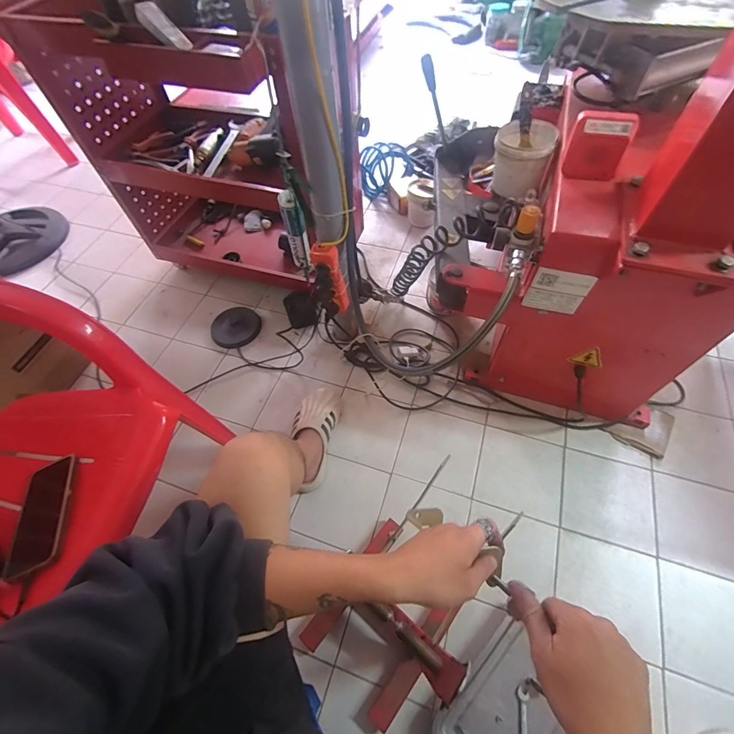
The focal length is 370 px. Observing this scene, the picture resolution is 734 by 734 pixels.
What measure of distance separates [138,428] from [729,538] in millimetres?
1286

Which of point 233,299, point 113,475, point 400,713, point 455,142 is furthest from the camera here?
point 233,299

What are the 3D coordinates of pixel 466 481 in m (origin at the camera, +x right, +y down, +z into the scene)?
(0.253, 0.293, 0.933)

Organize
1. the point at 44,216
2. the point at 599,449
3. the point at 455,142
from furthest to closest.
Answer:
1. the point at 44,216
2. the point at 455,142
3. the point at 599,449

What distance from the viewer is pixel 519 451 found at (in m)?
0.971

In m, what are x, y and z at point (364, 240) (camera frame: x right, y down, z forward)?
(-0.011, -0.524, 1.515)

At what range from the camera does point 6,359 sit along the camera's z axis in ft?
3.392

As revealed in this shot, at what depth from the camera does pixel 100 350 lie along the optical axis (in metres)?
0.622

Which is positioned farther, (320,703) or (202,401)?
(202,401)

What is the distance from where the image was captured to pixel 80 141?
1.137 meters

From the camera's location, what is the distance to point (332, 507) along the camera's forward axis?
91.6 centimetres

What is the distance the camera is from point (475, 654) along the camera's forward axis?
29.41 inches

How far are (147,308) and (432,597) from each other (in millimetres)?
1465

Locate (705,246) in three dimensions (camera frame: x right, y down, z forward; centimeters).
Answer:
(51.7, -18.4, 55.8)

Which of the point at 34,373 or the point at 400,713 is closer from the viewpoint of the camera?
the point at 400,713

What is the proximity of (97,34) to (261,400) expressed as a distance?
2.818 feet

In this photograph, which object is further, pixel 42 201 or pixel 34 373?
pixel 42 201

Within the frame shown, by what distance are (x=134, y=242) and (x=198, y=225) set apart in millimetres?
361

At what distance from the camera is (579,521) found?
0.872 meters

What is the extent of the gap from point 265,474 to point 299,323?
0.887 m

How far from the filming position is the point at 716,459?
0.959 metres

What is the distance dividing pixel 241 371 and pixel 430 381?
0.595 m

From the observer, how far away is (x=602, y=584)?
0.794 meters
